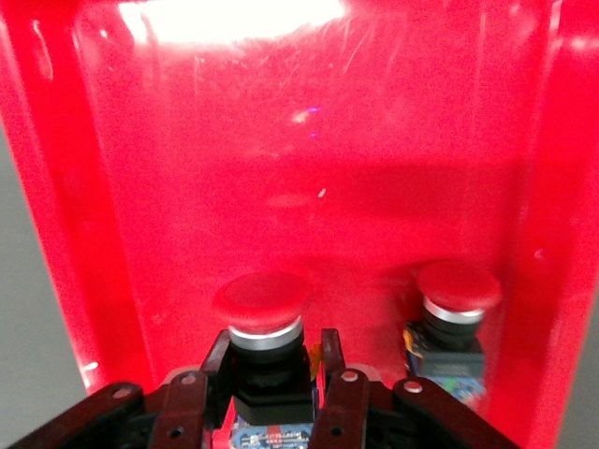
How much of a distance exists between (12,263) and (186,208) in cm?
11.6

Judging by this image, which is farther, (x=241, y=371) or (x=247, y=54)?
(x=247, y=54)

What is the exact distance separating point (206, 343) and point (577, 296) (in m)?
0.202

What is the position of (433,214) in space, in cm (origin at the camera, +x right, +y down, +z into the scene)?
(6.9, -0.7, 19.0)

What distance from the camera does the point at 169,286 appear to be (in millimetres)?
214

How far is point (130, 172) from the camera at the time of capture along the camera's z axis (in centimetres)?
19.1

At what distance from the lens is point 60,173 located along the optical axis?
0.566ft

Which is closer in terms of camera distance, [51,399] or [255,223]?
[255,223]

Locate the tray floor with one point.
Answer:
(309, 169)

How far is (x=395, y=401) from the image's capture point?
109 millimetres

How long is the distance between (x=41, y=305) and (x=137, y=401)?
0.162 m

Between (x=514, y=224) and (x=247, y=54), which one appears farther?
(x=514, y=224)

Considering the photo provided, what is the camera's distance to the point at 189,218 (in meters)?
0.199

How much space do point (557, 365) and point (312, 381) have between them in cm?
13.2

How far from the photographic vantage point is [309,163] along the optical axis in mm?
184

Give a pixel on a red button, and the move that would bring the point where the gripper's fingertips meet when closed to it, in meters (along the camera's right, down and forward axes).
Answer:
[265,317], offset (-0.003, -0.031, -0.036)

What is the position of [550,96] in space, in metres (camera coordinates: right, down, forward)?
(0.113, -0.060, 0.163)

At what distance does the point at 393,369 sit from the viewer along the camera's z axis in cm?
22.6

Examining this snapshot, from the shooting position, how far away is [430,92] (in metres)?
0.169
